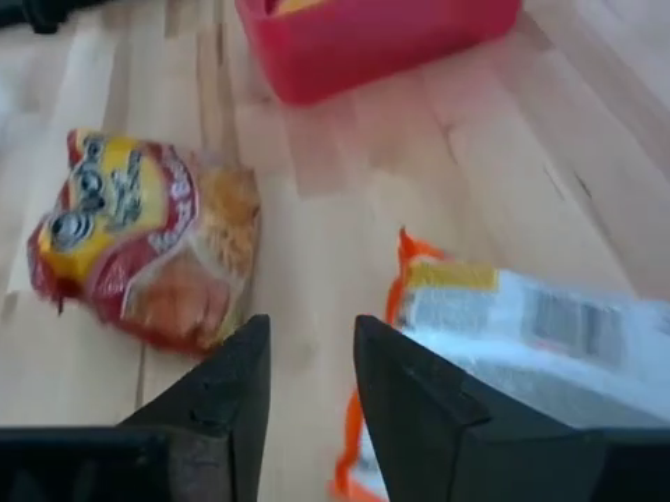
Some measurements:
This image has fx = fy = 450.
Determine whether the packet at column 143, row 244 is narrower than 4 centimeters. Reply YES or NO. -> NO
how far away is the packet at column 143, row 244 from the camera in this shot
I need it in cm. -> 20.2 centimeters
